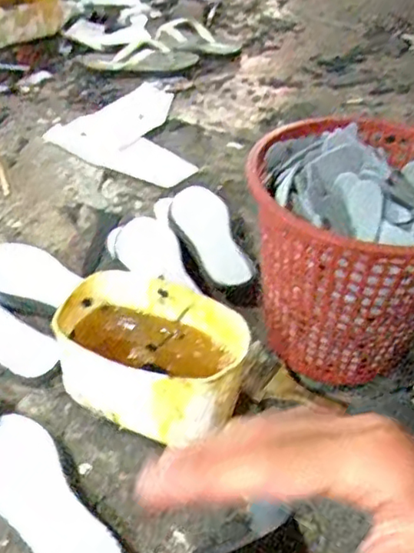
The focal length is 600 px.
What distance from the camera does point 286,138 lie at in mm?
704

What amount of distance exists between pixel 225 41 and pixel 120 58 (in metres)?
0.248

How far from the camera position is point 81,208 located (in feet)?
3.129

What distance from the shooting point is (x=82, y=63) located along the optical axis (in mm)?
1337

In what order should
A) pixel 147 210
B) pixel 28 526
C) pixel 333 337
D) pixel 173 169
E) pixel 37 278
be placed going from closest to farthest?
pixel 28 526 → pixel 333 337 → pixel 37 278 → pixel 147 210 → pixel 173 169

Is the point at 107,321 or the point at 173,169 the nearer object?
the point at 107,321

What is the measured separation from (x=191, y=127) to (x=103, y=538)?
2.758ft

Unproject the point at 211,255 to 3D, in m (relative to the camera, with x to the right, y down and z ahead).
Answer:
(0.006, -0.029, 0.845)

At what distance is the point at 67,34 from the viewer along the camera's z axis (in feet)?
4.660

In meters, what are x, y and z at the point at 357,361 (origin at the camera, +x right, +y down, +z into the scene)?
(0.171, 0.097, 0.680)

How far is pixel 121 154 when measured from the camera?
1.116 metres

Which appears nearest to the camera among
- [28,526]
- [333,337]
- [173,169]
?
[28,526]

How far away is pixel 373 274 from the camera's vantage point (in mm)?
573

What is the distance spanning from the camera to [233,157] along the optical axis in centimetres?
109.2

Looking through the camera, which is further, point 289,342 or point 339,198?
point 289,342

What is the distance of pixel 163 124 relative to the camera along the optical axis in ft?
3.967

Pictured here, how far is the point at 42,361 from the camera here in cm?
71.3

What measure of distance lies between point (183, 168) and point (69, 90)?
1.172 feet

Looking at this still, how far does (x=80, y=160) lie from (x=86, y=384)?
576mm

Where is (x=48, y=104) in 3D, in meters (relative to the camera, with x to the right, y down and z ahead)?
(-0.322, -0.348, 1.221)

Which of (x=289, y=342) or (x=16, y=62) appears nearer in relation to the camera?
(x=289, y=342)

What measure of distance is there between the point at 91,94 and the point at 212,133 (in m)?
0.275

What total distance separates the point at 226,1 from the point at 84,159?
773 millimetres
